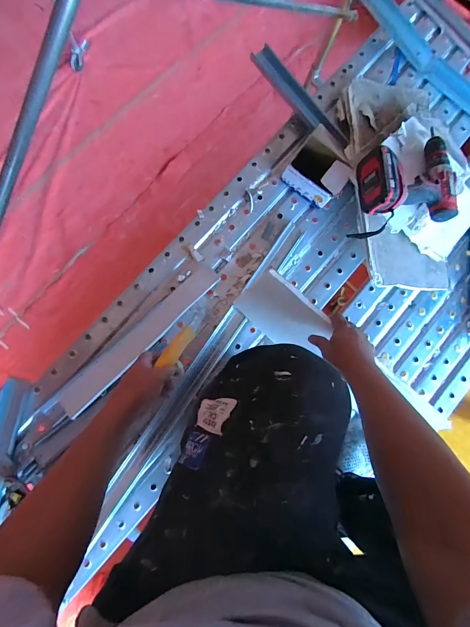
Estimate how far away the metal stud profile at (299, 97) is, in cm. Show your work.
Edge pixels: (258, 51), (342, 150)
Actual span ≈ 32.6 cm
Span in the image = √((342 - 258)² + (150 - 51)²) = 130 px
Focal length ≈ 300 px
Distance from the camera = focal length × actual span / span in the image = 300 × 32.6 / 130 = 75.2 cm
